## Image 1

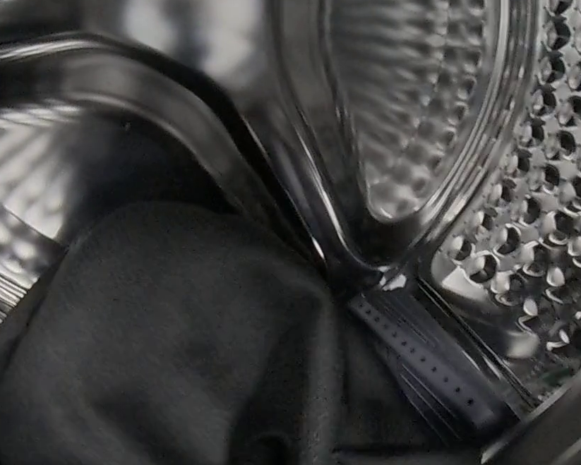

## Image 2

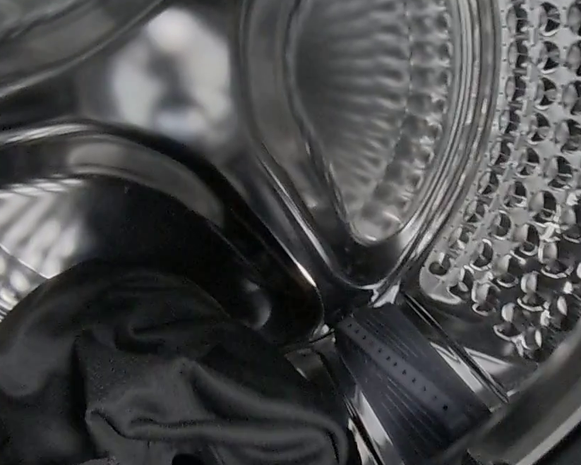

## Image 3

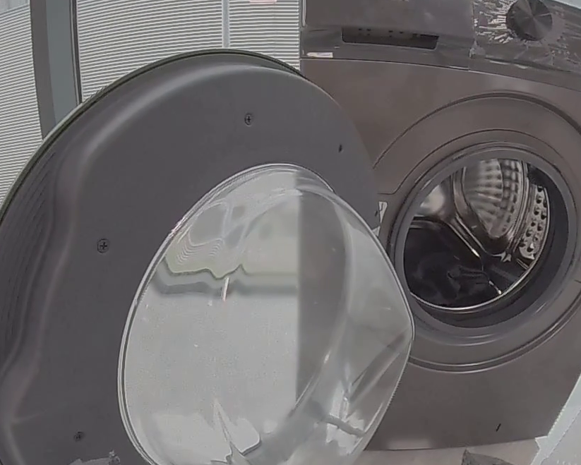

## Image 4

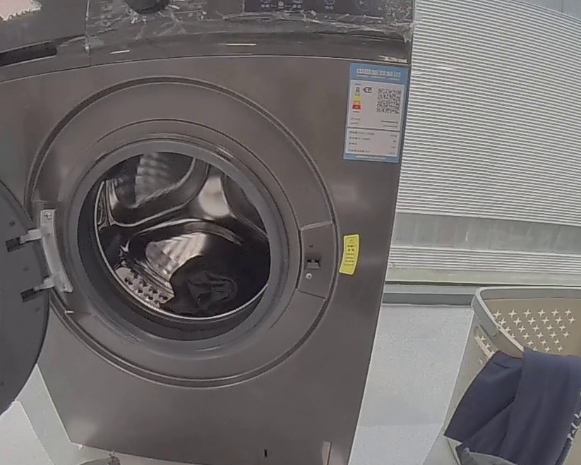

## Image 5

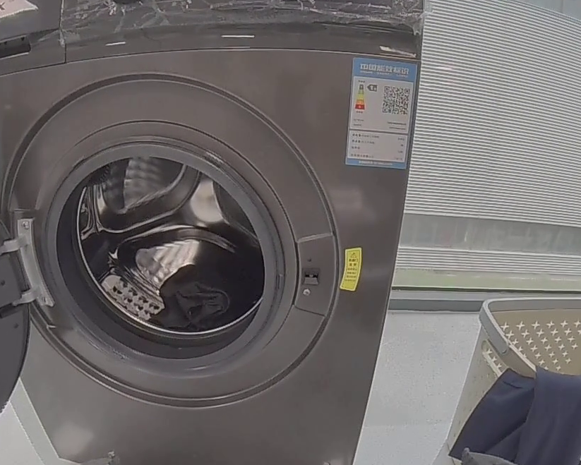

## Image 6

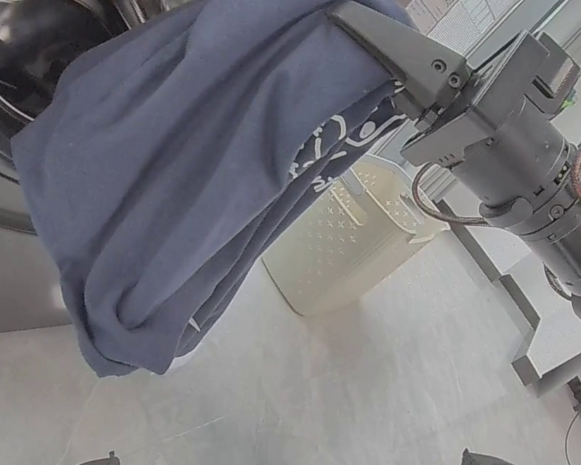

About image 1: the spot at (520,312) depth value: 23 cm
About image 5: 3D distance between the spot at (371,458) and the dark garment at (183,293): 52 cm
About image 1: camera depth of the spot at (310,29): 20 cm
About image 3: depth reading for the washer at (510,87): 43 cm
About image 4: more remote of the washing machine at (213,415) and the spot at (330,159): The washing machine at (213,415)
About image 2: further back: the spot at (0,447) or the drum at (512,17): The drum at (512,17)
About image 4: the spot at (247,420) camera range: 58 cm
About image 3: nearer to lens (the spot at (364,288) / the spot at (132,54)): The spot at (364,288)
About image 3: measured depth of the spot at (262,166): 27 cm
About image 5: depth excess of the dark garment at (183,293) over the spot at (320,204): 18 cm
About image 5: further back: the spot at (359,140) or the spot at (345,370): The spot at (345,370)
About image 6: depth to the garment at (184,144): 19 cm
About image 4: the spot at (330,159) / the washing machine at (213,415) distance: 46 cm
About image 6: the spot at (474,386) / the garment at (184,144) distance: 142 cm
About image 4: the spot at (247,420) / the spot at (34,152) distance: 54 cm
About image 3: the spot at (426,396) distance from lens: 61 cm
